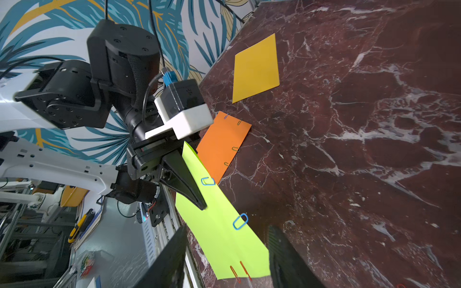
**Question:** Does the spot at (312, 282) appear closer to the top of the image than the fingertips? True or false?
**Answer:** false

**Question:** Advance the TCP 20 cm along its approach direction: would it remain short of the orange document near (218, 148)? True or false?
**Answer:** true

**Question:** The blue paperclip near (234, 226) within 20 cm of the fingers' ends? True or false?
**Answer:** true

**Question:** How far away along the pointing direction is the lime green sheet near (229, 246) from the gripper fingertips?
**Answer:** 6.2 cm

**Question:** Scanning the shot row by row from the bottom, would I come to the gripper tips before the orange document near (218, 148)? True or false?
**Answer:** true

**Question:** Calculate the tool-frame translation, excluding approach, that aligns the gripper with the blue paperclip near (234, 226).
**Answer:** 0.8 cm right, 6.7 cm down

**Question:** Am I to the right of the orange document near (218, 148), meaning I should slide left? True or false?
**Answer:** true

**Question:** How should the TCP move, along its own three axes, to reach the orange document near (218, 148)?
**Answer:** 2.6 cm left, 13.6 cm down, 34.8 cm forward

